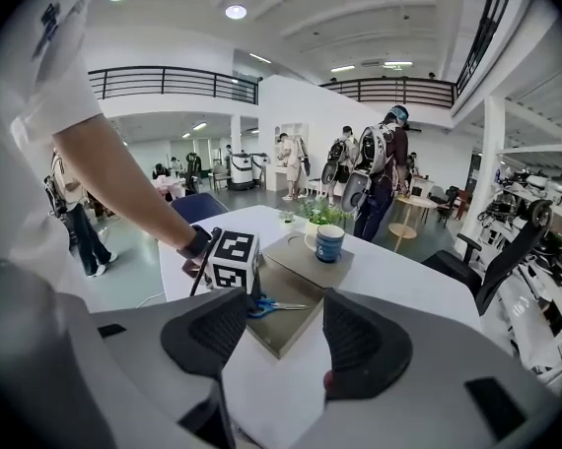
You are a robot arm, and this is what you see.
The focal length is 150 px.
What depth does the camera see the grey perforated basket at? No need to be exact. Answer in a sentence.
I can't see the grey perforated basket here.
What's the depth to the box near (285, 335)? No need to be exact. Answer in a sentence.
The camera is 0.3 m from the box near (285, 335).
